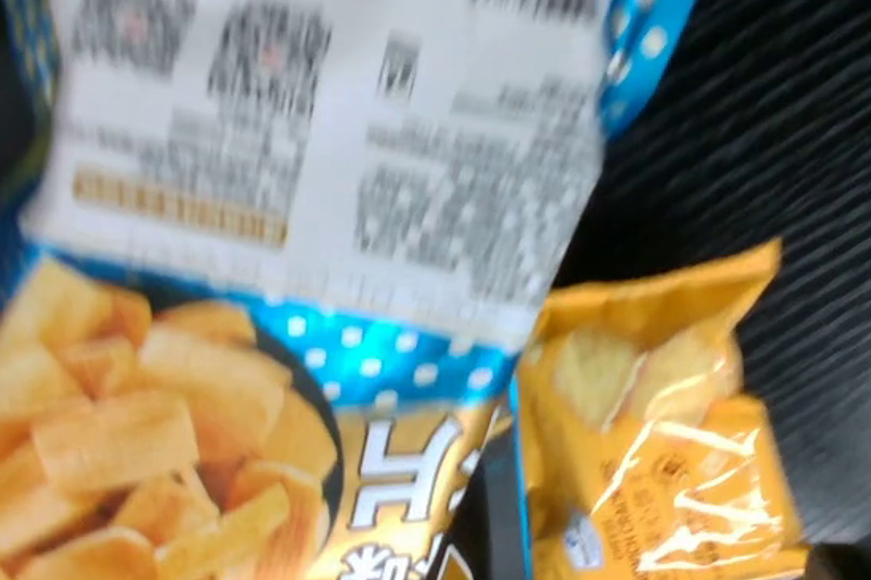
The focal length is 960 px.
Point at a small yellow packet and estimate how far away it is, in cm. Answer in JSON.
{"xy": [658, 494], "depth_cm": 20.7}
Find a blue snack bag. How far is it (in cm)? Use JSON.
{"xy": [283, 248], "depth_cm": 16.8}
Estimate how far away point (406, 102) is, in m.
0.172
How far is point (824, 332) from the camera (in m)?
0.232
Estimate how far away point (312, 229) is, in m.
0.168
